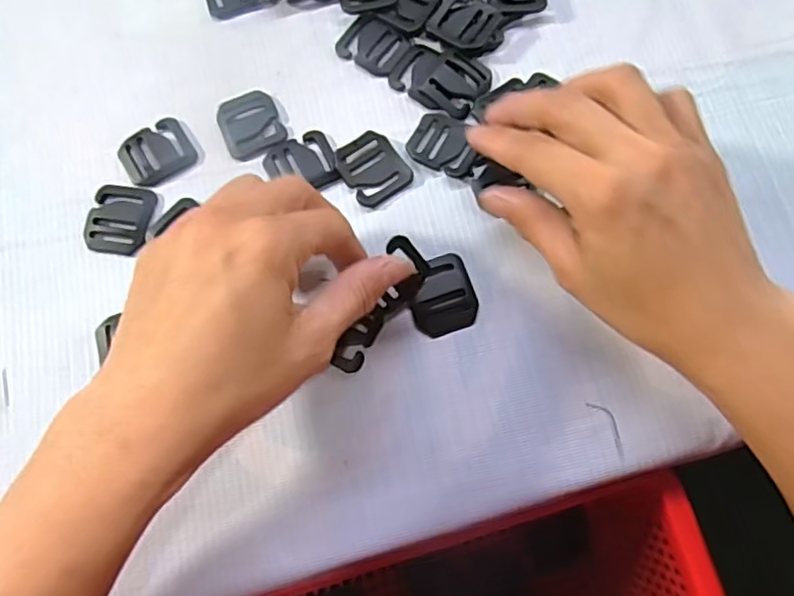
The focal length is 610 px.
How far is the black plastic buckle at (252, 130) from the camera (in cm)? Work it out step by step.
Edge pixels: (240, 95), (263, 154)
Real size ≈ 3.3 cm
Size in pixels = √((263 - 240)² + (154 - 95)²) = 63 px
Distance from the camera = focal length · real size / size in pixels = 610 · 3.3 / 63 = 32.0 cm
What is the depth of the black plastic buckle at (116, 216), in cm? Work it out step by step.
Edge pixels: (130, 186), (107, 254)
Real size ≈ 3.6 cm
Size in pixels = √((130 - 107)² + (254 - 186)²) = 72 px
Distance from the camera = focal length · real size / size in pixels = 610 · 3.6 / 72 = 30.5 cm
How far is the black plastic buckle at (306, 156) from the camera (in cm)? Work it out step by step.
Edge pixels: (267, 175), (334, 151)
Real size ≈ 3.6 cm
Size in pixels = √((334 - 267)² + (175 - 151)²) = 71 px
Distance from the camera = focal length · real size / size in pixels = 610 · 3.6 / 71 = 30.9 cm
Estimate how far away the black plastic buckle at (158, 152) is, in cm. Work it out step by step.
Edge pixels: (124, 169), (189, 135)
Real size ≈ 3.8 cm
Size in pixels = √((189 - 124)² + (169 - 135)²) = 73 px
Distance from the camera = focal length · real size / size in pixels = 610 · 3.8 / 73 = 31.8 cm
